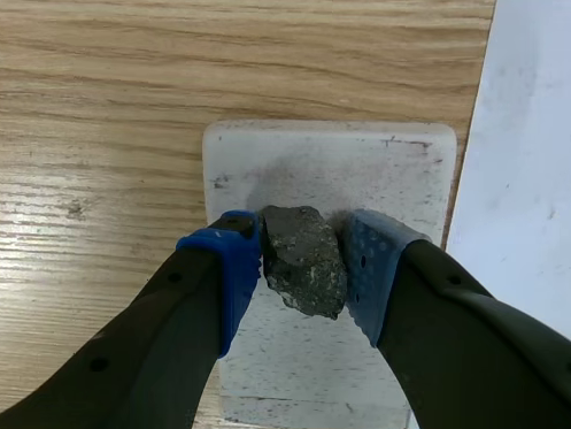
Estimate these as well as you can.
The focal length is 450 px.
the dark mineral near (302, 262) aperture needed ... 2.1 centimeters.
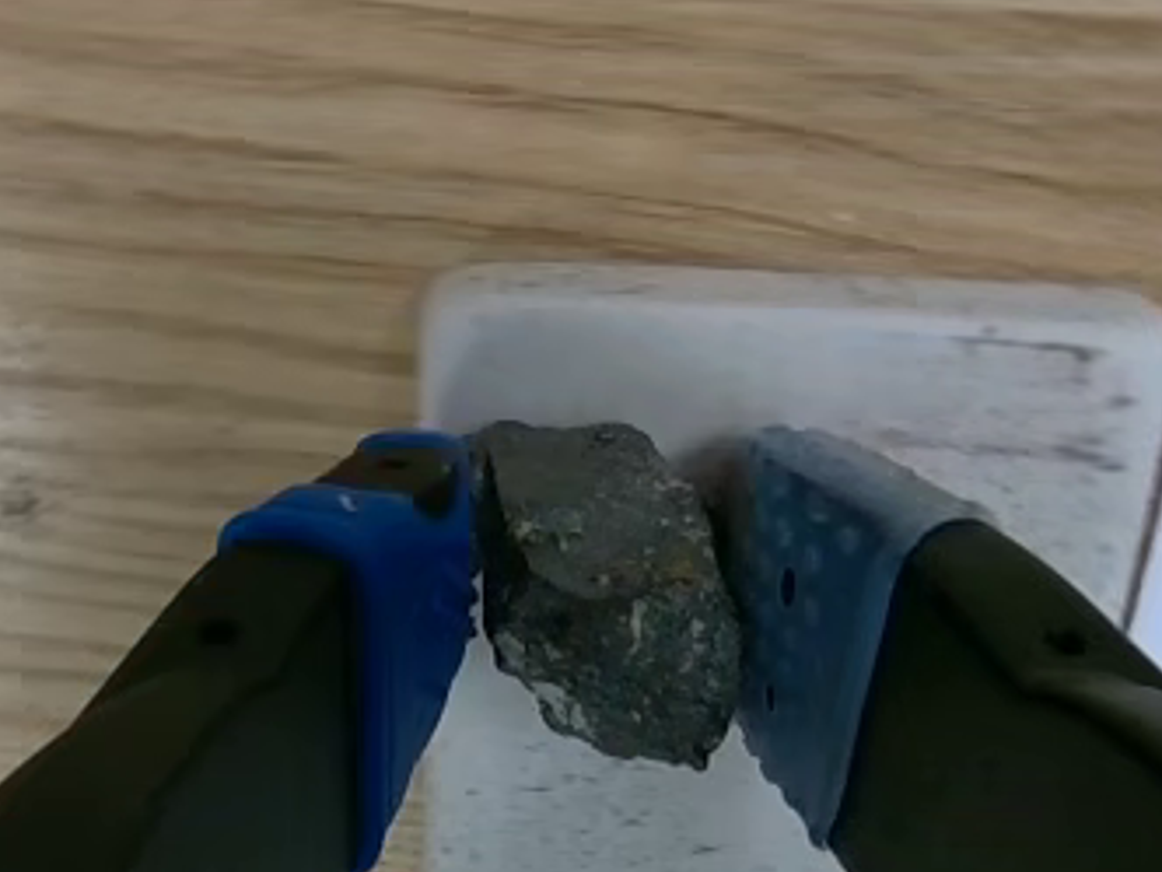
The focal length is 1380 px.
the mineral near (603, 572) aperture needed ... 2.2 centimeters.
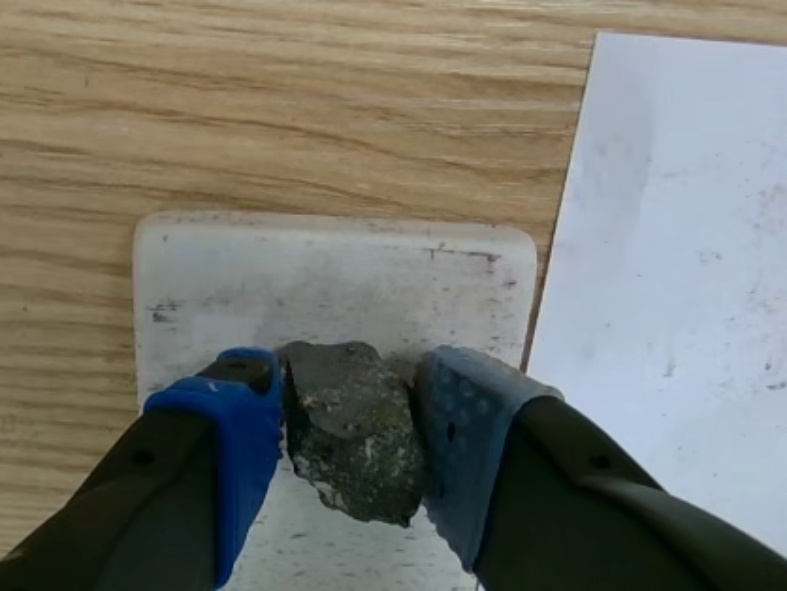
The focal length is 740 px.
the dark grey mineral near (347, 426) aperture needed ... 2.3 centimeters.
